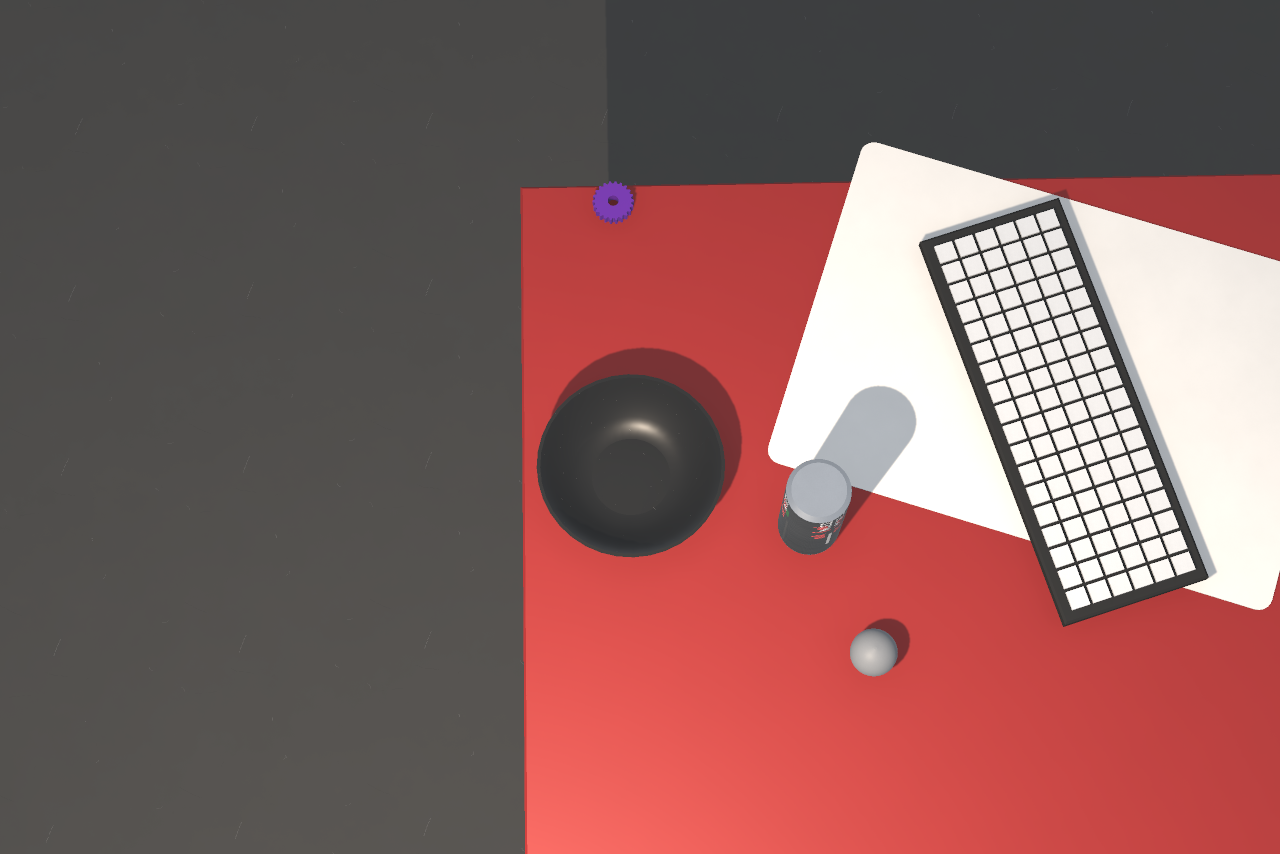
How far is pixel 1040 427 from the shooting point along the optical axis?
6.987ft

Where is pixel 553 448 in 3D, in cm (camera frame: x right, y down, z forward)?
(-7.3, 1.8, 211.2)

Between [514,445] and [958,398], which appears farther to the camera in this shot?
[514,445]

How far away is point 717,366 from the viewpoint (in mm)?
2163

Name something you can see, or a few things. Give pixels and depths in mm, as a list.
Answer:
- can (814, 506): 1994 mm
- ball (873, 652): 2059 mm

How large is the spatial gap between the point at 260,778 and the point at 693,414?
0.817m

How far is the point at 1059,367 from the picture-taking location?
214.3 cm

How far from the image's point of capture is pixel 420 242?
9.271 ft

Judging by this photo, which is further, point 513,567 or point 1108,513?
point 513,567

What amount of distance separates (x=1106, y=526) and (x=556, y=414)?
0.476 metres

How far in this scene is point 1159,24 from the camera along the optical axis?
9.489ft

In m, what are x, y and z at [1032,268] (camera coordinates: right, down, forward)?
(0.342, -0.138, 2.169)

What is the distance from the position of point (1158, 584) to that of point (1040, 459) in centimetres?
14.4

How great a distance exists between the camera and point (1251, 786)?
2.070 meters

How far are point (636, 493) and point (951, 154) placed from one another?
0.888 meters

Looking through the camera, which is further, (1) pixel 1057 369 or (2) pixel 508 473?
(2) pixel 508 473

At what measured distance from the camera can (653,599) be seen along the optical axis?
211.1 centimetres

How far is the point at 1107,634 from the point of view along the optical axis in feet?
6.899
